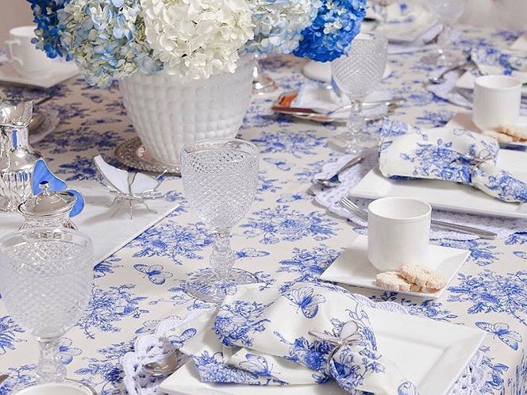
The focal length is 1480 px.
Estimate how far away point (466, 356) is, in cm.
149.6
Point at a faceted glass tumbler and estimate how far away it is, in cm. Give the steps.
Location: (220, 207)
Edge pixels: (217, 301), (221, 140)
Size in the image = sqrt((221 - 217)^2 + (301 - 140)^2) = 161 px
True size: about 18.1 cm
Depth = focal length * true size / size in the image = 1480 * 18.1 / 161 = 166.4 cm
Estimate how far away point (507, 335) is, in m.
1.602
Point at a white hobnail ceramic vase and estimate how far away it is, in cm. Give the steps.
Location: (186, 109)
Edge pixels: (132, 120), (250, 94)
Size in the image = sqrt((250 - 132)^2 + (120 - 94)^2) = 121 px
True size: about 16.3 cm
Depth = focal length * true size / size in the image = 1480 * 16.3 / 121 = 199.4 cm
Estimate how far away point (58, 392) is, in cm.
131.2
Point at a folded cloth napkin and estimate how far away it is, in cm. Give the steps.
Location: (303, 344)
Edge pixels: (213, 322), (414, 385)
Size in the image = sqrt((414 - 213)^2 + (385 - 322)^2) = 211 px
True size: about 21.0 cm
Depth = focal length * true size / size in the image = 1480 * 21.0 / 211 = 147.3 cm
